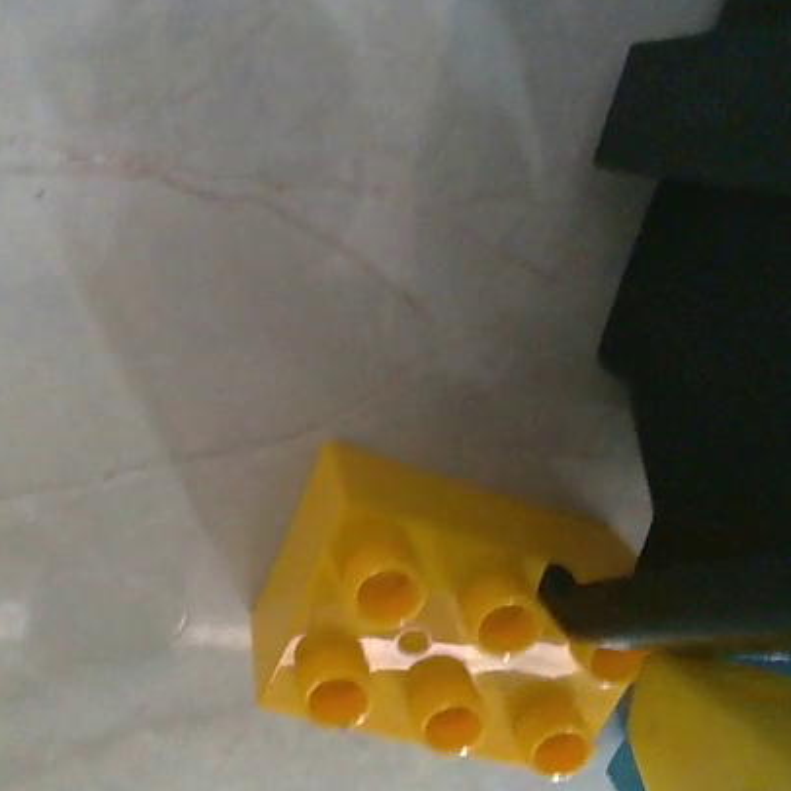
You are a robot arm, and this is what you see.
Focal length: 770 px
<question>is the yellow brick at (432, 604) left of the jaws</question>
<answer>No</answer>
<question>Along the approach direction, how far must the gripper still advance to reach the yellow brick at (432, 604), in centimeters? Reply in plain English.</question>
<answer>Depth-wise, along the approach, the yellow brick at (432, 604) lies in front of the fingers by 0.8 centimetres.</answer>
